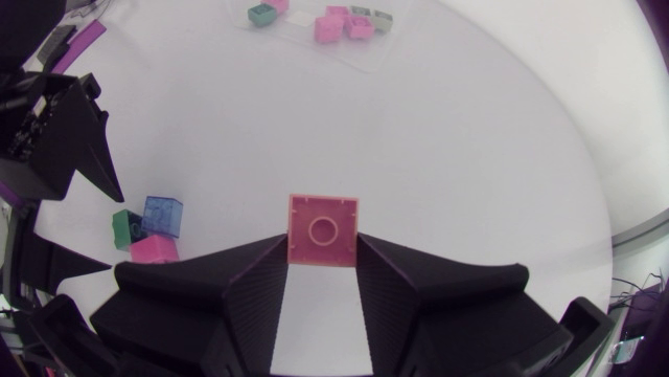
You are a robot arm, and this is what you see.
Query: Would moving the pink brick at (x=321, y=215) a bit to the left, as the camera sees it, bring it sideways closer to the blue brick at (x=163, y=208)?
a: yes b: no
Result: a: yes
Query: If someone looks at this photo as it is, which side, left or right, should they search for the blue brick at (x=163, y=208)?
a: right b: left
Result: b: left
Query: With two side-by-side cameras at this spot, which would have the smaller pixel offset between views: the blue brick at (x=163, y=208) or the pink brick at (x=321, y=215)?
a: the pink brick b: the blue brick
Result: b: the blue brick
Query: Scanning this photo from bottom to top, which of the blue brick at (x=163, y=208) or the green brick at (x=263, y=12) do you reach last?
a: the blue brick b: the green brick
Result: b: the green brick
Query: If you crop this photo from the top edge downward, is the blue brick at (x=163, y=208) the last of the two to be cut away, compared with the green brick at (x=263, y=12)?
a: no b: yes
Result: b: yes
